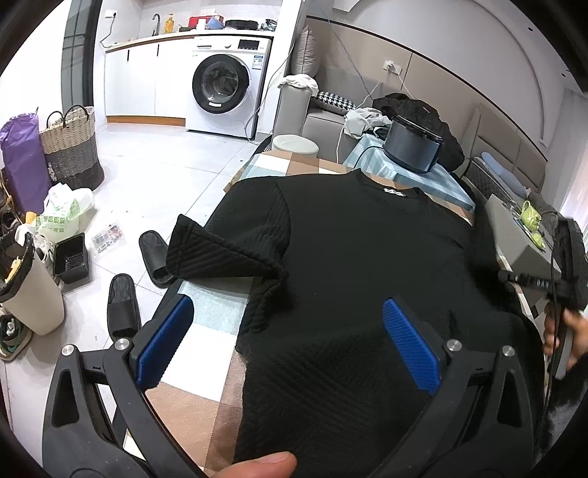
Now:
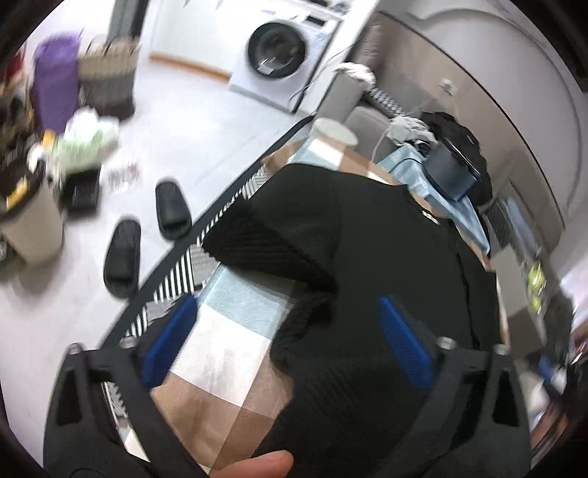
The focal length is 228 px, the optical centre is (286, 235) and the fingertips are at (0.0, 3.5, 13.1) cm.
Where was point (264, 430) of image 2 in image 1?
[239, 420]
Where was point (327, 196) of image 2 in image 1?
[273, 200]
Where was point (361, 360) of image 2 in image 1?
[322, 337]
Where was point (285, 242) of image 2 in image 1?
[228, 246]
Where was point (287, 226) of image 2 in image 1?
[233, 233]
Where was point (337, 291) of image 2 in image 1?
[286, 277]
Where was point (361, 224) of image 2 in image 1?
[312, 216]
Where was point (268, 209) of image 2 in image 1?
[213, 222]
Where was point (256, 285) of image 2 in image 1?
[216, 291]
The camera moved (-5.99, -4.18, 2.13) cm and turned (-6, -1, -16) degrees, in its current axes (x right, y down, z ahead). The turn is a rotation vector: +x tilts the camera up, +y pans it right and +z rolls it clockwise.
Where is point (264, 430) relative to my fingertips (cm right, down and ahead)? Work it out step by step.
Same point in image 1: (239, 420)
Lens distortion: too large to triangulate
Estimated depth ≈ 15.7 cm
Right of the camera ≈ -2.1 cm
Down from the camera ≈ 18.7 cm
From the fingertips = (right, down, depth) − fingertips = (-2.1, 18.7, 15.7) − (0.0, 3.5, 13.1) = (-2.1, 15.2, 2.6) cm
Would the fingertips close on that exact spot? no
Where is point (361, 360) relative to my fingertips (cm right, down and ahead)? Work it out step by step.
Same point in image 1: (322, 337)
Lens distortion: too large to triangulate
Estimated depth ≈ 19.8 cm
Right of the camera ≈ 7.6 cm
Down from the camera ≈ 12.7 cm
From the fingertips = (right, down, depth) − fingertips = (7.6, 12.7, 19.8) − (0.0, 3.5, 13.1) = (7.6, 9.2, 6.7) cm
Would the fingertips close on that exact spot? no
